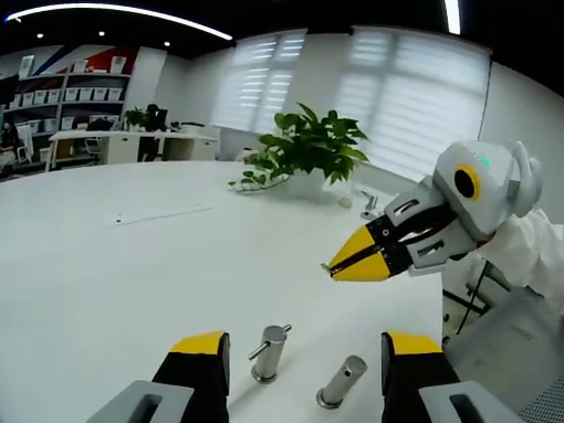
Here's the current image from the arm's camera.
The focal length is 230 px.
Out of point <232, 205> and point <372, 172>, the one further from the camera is point <372, 172>.
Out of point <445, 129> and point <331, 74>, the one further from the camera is point <331, 74>.
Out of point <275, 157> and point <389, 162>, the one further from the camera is point <389, 162>.
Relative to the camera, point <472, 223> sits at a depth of 0.5 ft.
